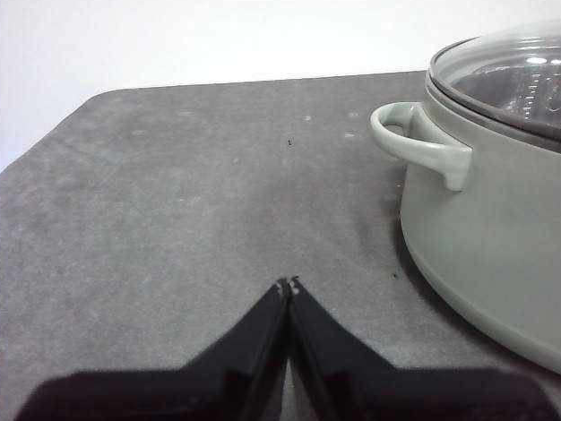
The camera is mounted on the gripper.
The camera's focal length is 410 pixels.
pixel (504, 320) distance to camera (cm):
21
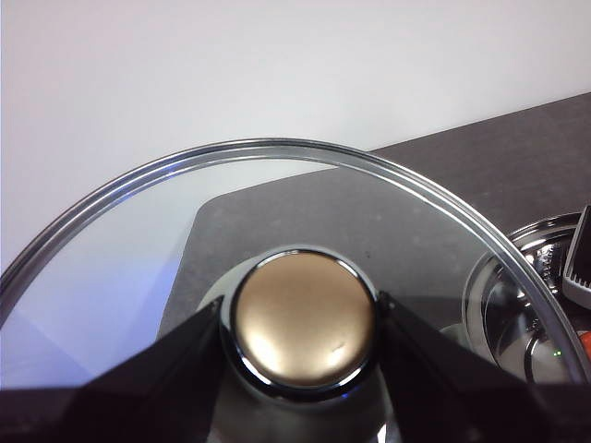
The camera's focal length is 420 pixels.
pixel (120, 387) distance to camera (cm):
8
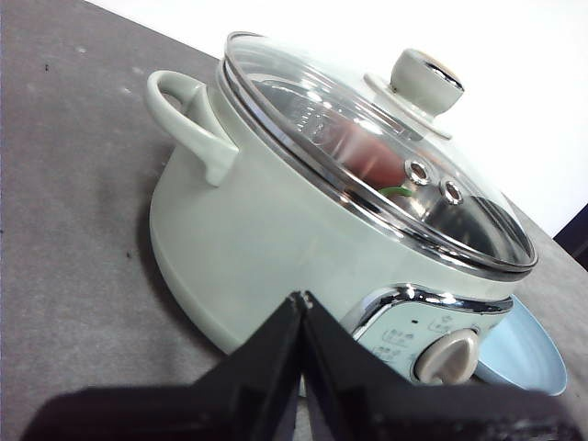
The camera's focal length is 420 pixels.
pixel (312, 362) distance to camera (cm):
10
